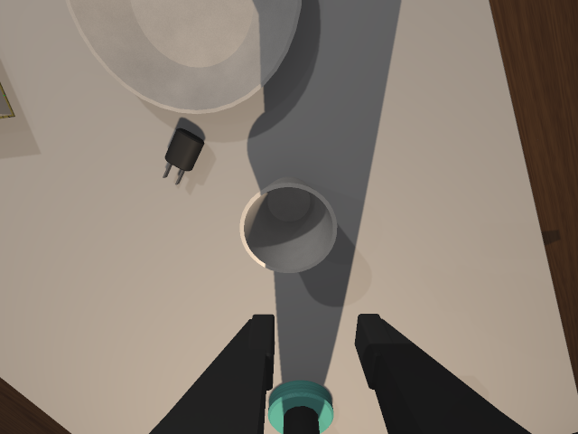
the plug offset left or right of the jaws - 10.0 cm to the left
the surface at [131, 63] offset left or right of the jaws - 13.4 cm to the left
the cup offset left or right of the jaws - 0.6 cm to the left
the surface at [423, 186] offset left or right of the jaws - 13.0 cm to the right
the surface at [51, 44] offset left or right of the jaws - 20.8 cm to the left
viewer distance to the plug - 22.3 cm
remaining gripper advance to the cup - 17.2 cm
